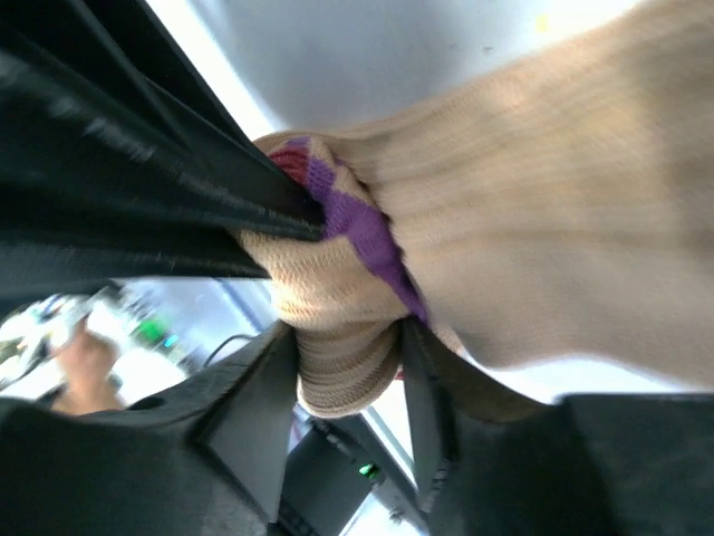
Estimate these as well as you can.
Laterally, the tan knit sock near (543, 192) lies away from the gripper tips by 4 cm to the right.
